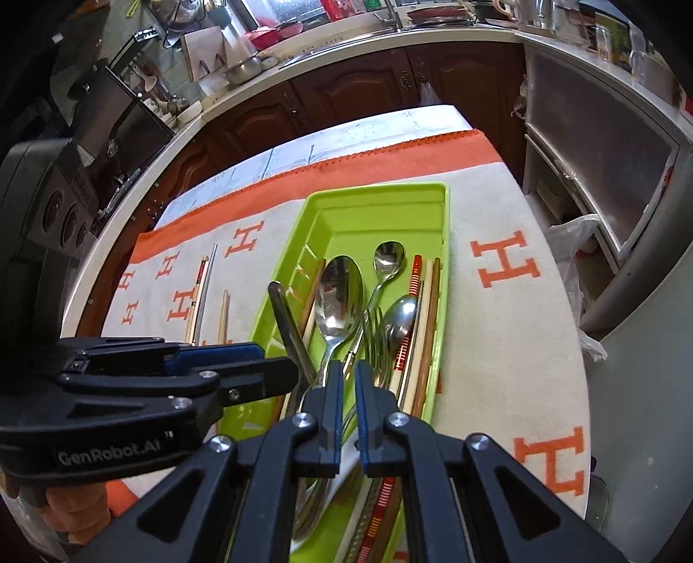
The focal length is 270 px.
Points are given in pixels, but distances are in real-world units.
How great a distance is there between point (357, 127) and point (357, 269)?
31.0cm

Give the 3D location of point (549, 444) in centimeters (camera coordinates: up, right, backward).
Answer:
(-8.5, 11.8, -10.3)

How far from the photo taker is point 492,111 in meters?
0.610

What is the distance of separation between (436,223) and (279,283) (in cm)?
13.2

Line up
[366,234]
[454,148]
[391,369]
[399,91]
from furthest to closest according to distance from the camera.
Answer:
[399,91] → [454,148] → [366,234] → [391,369]

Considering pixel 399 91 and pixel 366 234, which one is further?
pixel 399 91

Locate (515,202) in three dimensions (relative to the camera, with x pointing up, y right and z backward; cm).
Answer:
(8.5, 14.9, -18.9)

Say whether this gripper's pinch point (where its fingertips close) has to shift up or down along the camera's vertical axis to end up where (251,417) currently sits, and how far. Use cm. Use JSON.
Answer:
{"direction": "down", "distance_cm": 4.3}

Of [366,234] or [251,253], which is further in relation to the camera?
[251,253]

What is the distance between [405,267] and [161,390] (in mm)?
179

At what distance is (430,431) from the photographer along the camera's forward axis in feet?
0.235

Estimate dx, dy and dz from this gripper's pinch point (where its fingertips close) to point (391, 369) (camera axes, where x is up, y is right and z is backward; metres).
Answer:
(-0.010, 0.027, -0.036)

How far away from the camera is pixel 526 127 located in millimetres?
617

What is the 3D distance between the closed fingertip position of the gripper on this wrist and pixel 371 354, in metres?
0.046

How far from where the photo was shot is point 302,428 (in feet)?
0.242

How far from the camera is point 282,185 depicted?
328 mm

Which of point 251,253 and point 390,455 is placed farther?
point 251,253

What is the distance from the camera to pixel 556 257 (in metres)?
0.511

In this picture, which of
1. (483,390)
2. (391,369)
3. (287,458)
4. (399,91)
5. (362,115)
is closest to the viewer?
(287,458)

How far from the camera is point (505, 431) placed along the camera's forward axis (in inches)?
4.80

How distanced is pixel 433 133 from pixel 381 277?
0.816 feet

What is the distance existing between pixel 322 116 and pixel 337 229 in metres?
0.719

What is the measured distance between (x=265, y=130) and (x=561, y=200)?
39.59 inches

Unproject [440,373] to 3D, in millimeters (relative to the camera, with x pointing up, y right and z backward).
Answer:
(-47, 59, -156)

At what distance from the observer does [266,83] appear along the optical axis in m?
0.601

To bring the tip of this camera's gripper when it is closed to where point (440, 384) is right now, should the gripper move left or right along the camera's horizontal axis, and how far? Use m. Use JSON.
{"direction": "right", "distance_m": 0.057}

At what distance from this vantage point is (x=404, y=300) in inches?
7.12
